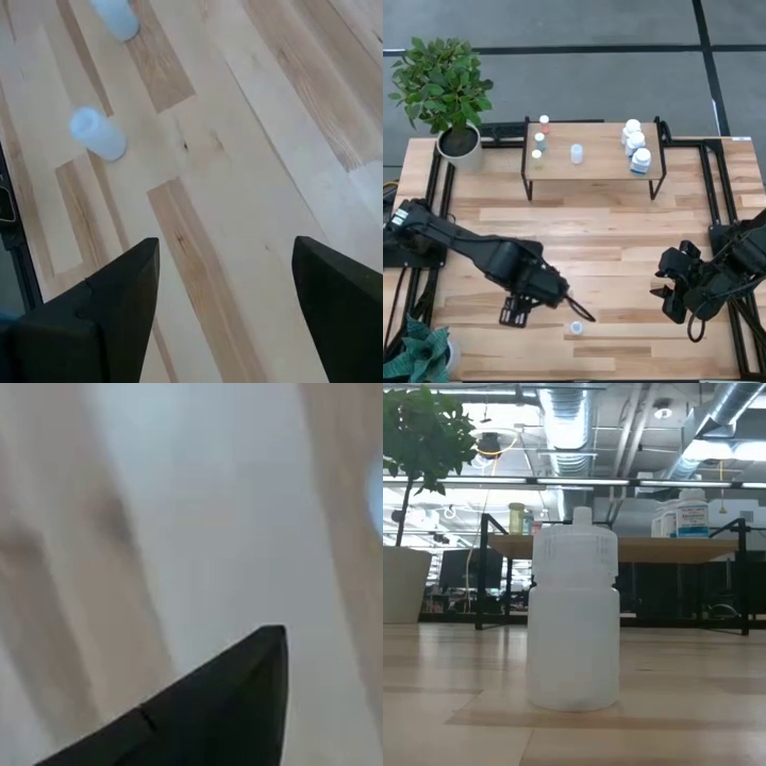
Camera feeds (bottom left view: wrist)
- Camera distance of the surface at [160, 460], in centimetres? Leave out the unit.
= 30.3
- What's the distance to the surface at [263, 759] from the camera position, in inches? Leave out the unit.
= 3.6
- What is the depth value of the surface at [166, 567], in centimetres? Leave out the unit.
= 32.1
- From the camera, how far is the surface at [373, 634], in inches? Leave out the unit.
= 12.1
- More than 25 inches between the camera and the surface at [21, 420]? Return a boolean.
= false
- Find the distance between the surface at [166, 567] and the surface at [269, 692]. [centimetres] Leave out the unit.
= 23.0
